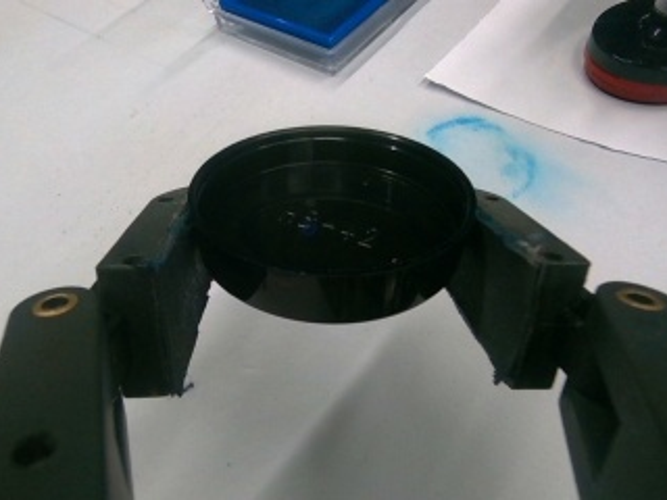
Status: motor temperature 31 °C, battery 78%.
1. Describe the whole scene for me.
A gripper with two dark jaws holds a round, shallow black object above a white surface. Behind it are a blue smudge, a sheet of white paper, part of a blue item with a clear edge, and a round black and red object.
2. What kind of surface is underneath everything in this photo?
It is a white, flat surface with some blue smudges on it.
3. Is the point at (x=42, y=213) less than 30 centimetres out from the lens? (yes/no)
yes
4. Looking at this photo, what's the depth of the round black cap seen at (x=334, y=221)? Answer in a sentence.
Seen from the camera, the round black cap seen at (x=334, y=221) lies at a depth of 9.6 centimetres.
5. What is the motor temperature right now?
The motor temperature is 31 °C.
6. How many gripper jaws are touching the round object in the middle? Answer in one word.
Two
